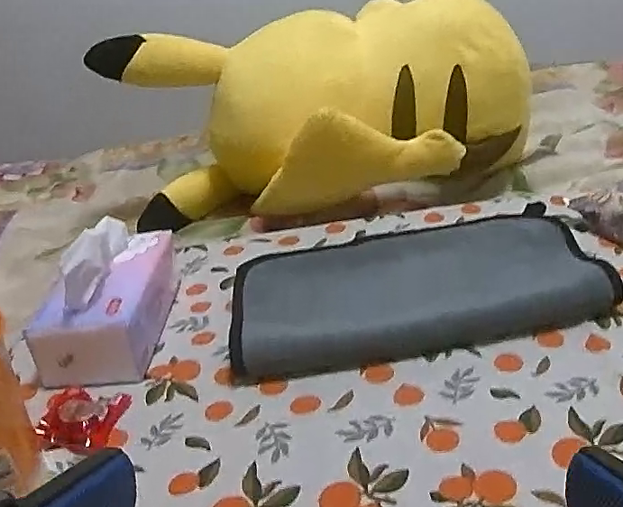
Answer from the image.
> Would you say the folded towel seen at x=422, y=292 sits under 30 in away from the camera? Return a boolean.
True
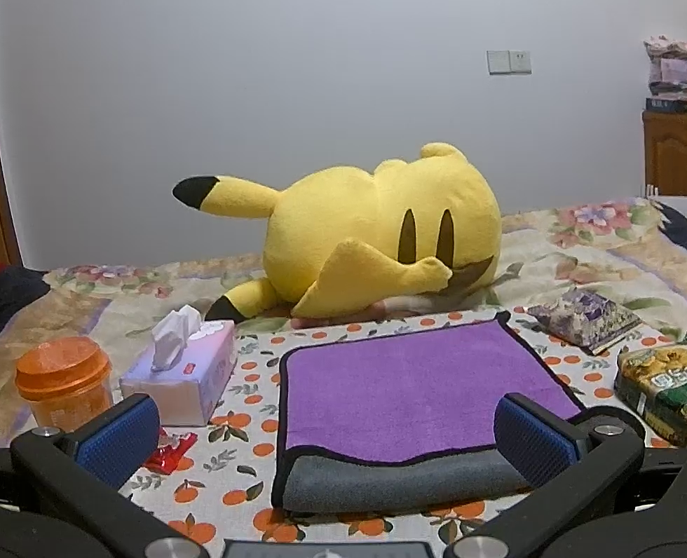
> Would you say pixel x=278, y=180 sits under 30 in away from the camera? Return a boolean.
False
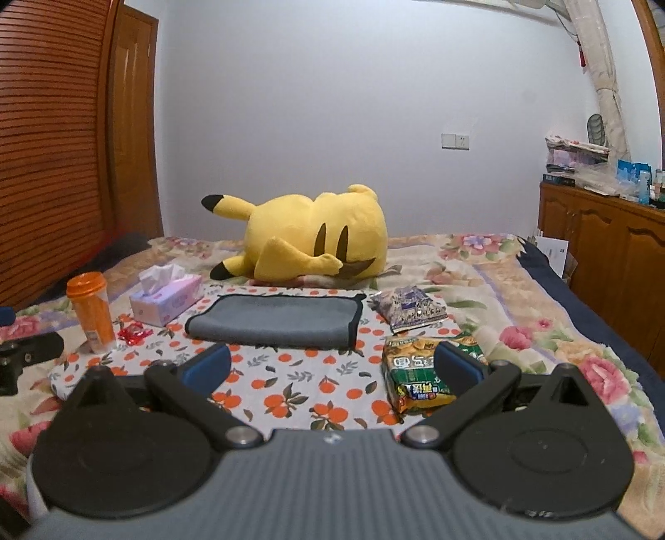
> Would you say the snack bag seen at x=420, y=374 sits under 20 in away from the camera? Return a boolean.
True
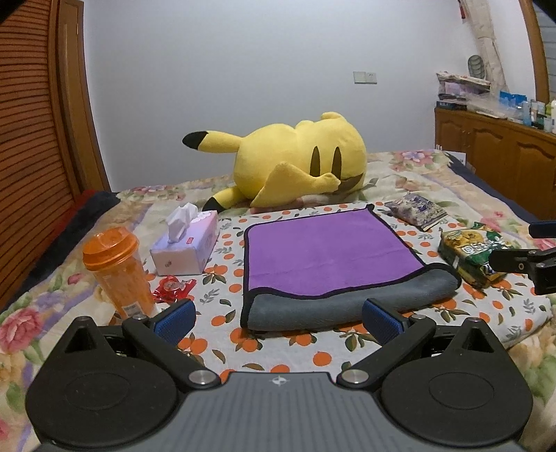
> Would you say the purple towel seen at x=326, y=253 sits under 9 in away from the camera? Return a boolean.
False
